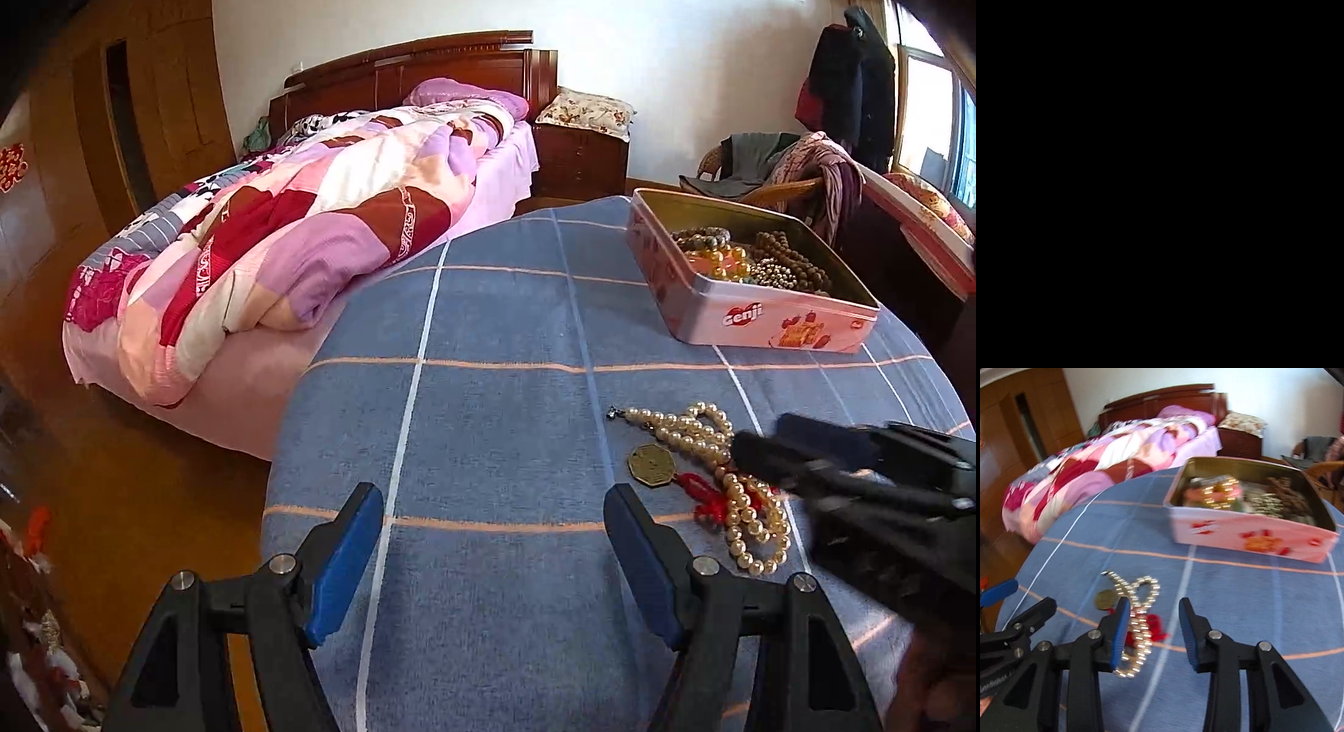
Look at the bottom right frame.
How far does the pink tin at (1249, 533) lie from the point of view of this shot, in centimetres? 14.8 cm
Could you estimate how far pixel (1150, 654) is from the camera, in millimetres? 114 mm
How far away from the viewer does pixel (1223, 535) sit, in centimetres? 16.2 cm
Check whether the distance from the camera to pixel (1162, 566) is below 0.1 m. No
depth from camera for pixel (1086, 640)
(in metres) 0.066 m
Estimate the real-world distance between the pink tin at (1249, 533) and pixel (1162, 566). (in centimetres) 9.2 cm
